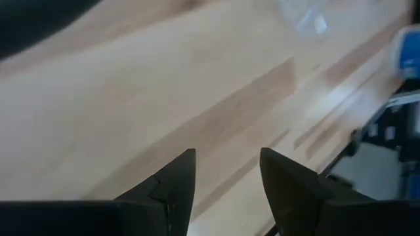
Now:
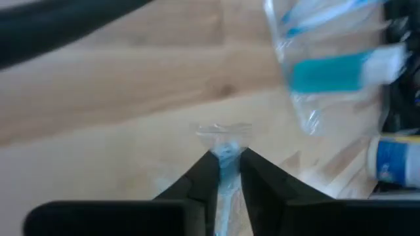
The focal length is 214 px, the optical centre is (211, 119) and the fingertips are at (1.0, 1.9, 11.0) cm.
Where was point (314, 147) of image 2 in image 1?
[313, 52]
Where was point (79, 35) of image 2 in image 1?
out of view
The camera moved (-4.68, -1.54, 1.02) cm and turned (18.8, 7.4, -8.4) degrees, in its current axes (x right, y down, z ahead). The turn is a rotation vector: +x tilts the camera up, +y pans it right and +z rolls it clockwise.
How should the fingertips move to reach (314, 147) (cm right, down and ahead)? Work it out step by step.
In image 1: (313, 52)
Lens distortion: small
With the camera's turn undone = (313, 52) rotated by (-18.8, -7.4, 8.4) degrees = (281, 138)
Disparity in x = 281 - 314 = -33 px
Pixels from centre = 281 - 211 = 70 px
Depth = (focal length · move right - pixels from centre · move ahead) / disparity = (214 · (-4.68) - 70 · 1.02) / (-33) = (-1001.52 - 71.4) / (-33) = -1072.92 / (-33) = 32.5 cm
Right of the camera = (x - centre x) · depth / focal length = (314 - 211) · 32.5 / 214 = 15.6 cm
Down from the camera = (y - centre y) · depth / focal length = (147 - 119) · 32.5 / 214 = 4.3 cm
From the fingertips = (right, down, depth) - fingertips = (15.6, 4.3, 32.5) - (1.0, 1.9, 11.0) = (14.6, 2.4, 21.5) cm
Between the fingers? no
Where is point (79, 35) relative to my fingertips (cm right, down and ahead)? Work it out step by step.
In image 1: out of view, so can't triangulate
Estimated depth ≈ 11.6 cm
Right of the camera ≈ -7.3 cm
Down from the camera ≈ -4.6 cm
From the fingertips = (right, down, depth) - fingertips = (-7.3, -4.6, 11.6) - (1.0, 1.9, 11.0) = (-8.3, -6.5, 0.6) cm
Between the fingers? no
